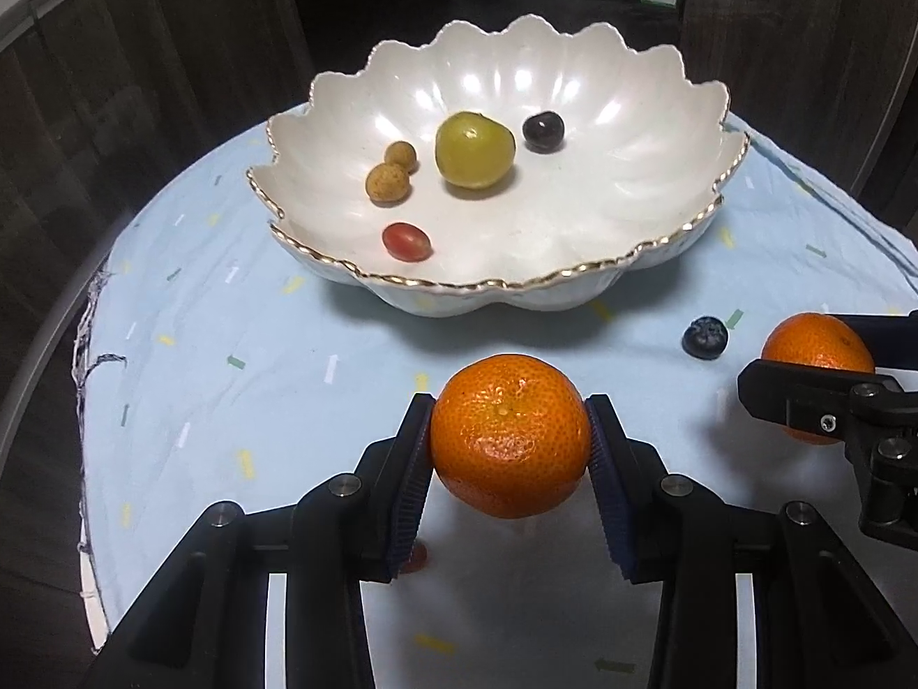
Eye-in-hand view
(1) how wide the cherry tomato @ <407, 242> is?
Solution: 2.3 cm
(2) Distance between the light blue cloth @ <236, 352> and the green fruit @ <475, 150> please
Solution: 17.8 cm
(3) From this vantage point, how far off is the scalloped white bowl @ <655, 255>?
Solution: 16.6 cm
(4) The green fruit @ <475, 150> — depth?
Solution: 23.2 cm
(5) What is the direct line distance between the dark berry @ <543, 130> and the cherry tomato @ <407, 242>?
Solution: 12.2 cm
